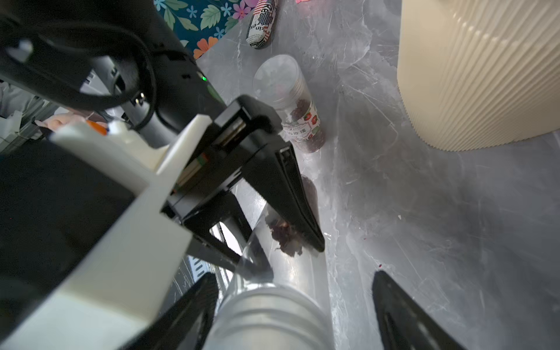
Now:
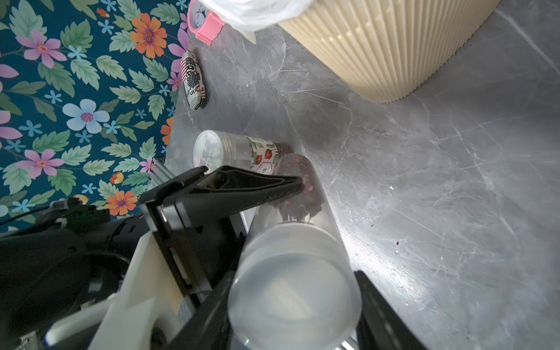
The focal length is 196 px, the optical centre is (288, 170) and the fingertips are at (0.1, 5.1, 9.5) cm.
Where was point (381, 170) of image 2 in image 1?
[398, 197]
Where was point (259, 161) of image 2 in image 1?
[307, 118]
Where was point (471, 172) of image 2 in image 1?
[473, 241]
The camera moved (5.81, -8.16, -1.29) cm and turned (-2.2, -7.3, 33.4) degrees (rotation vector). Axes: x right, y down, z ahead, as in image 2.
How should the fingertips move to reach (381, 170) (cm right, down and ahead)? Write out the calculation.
Same point in image 1: (398, 197)
Lens distortion: small
With the camera's turn undone = (398, 197) rotated by (2.2, 7.3, -33.4) degrees = (427, 114)
Disparity in y = 114 - 170 = -56 px
Pixels from centre = 114 - 170 = -56 px
Depth = (focal length × move down - pixels from centre × move ahead) / disparity = (196 × (-8.16) - (-56) × (-1.29)) / (-56) = (-1599.36 - 72.24) / (-56) = -1671.6 / (-56) = 29.8 cm
Right of the camera = (x - centre x) × depth / focal length = (381 - 288) × 29.8 / 196 = 14.1 cm
Down from the camera = (y - centre y) × depth / focal length = (170 - 170) × 29.8 / 196 = 0.0 cm
Offset = (right, down, depth) - fingertips = (14.1, 0.0, 29.8) - (0.1, 5.1, 9.5) = (14.0, -5.1, 20.3) cm
Would closing now pinch that exact spot? no
